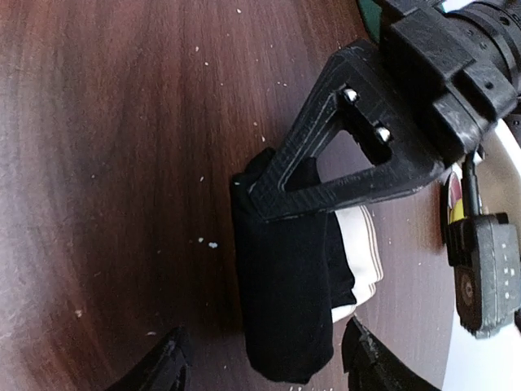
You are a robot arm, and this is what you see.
Q1. The black fabric at (x=282, y=268) is the target. How far do I shift sideways and vertically to align (centimeters)?
A1. Right 0.6 cm / up 1.0 cm.

Q2. How far forward until the jaws are level with the black fabric at (x=282, y=268) (centimeters)?
A2. 3.2 cm.

